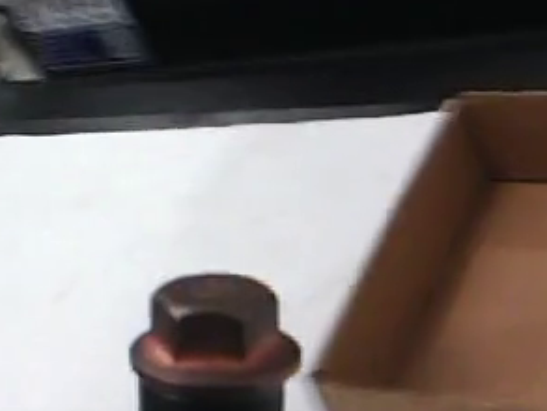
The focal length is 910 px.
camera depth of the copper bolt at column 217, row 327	3.9 inches.
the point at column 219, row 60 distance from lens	25.8 inches.
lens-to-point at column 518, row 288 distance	15.4 inches.
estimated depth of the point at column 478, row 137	16.7 inches.
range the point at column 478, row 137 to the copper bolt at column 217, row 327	13.5 inches.
